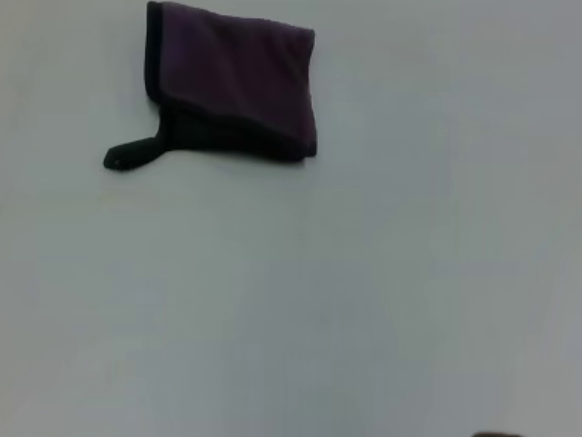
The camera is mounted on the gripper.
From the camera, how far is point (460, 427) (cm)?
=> Its depth is about 50.1 centimeters.
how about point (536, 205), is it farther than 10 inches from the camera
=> yes
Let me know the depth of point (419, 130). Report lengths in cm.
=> I'd say 61.2 centimeters.
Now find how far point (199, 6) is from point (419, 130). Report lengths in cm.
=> I'd say 17.8 centimeters.
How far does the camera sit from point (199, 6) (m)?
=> Roughly 0.653 meters from the viewpoint.
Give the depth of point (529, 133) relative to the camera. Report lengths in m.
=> The camera is 0.620 meters from point (529, 133).
